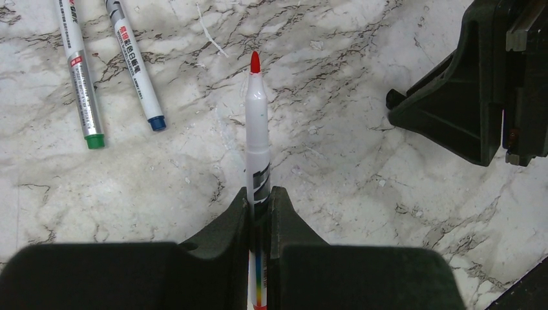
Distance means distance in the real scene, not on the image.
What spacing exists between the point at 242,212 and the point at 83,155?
0.418 ft

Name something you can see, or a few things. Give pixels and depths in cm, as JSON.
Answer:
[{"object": "red-tipped pen", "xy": [256, 123], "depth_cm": 10.2}, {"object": "green-tipped pen", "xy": [81, 84], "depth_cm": 16.6}, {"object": "blue-tipped pen", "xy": [137, 68], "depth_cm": 17.4}]

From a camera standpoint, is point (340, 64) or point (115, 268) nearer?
point (115, 268)

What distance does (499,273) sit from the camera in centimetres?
26.0

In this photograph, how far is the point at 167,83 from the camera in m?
0.187

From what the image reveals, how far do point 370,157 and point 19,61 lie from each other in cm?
24.5

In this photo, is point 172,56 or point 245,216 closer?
point 245,216

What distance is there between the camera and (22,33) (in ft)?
0.544

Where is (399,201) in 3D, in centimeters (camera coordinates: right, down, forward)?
(10.2, 3.6, 23.4)

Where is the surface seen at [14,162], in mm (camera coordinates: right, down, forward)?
(-152, 2, 161)

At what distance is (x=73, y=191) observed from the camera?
16.8 cm

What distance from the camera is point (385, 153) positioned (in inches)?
9.16

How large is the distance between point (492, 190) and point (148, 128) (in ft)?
0.999

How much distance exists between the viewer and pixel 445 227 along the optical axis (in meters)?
0.246

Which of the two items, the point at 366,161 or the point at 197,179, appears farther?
the point at 366,161

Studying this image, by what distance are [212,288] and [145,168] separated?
151 mm

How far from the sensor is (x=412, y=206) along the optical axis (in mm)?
237

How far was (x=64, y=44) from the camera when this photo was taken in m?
0.164
